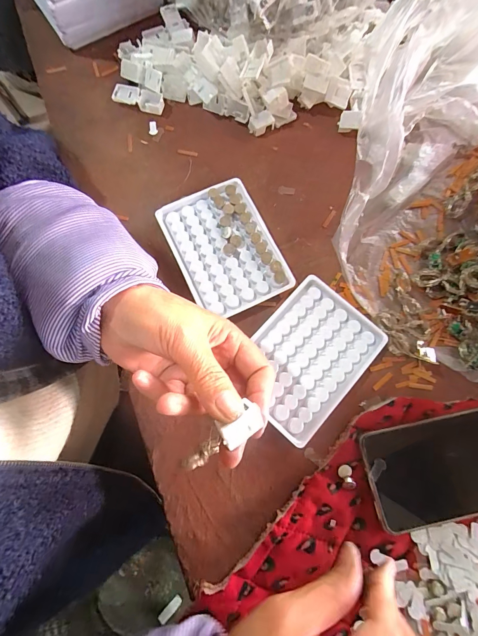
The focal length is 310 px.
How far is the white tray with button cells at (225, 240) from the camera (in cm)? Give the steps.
Edge pixels: (198, 192), (252, 307)
True size ≈ 12.7 cm
Size in the image = √((252 - 198)² + (307 - 192)²) = 127 px
Depth = focal length × true size / size in the image = 310 × 12.7 / 127 = 31.0 cm
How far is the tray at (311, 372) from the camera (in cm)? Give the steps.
Edge pixels: (361, 313), (270, 424)
True size ≈ 13.2 cm
Size in the image = √((361 - 270)² + (424 - 313)²) = 144 px
Depth = focal length × true size / size in the image = 310 × 13.2 / 144 = 28.4 cm
